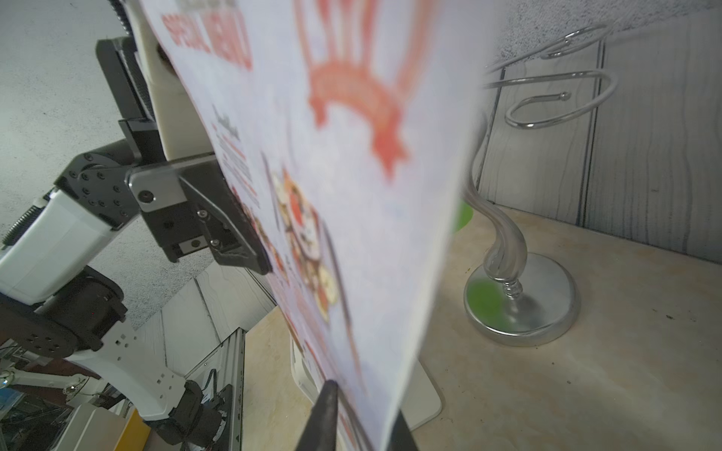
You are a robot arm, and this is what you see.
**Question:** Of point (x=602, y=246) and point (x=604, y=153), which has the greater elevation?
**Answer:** point (x=604, y=153)

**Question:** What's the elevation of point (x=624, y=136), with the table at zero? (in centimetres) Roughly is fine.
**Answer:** 13 centimetres

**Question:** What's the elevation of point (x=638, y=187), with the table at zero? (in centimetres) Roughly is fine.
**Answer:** 7 centimetres

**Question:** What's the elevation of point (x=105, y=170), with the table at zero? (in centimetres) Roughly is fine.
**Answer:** 42 centimetres

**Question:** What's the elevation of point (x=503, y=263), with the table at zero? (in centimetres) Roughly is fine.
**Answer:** 9 centimetres

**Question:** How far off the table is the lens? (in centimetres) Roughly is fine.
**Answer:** 37 centimetres

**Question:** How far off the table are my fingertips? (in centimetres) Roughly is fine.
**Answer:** 29 centimetres

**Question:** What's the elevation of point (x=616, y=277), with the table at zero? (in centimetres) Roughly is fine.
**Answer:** 0 centimetres

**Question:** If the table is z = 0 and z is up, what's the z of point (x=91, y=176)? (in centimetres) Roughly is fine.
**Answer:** 43 centimetres

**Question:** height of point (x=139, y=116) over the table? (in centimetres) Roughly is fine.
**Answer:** 43 centimetres

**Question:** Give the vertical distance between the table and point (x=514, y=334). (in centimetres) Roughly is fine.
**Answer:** 2 centimetres

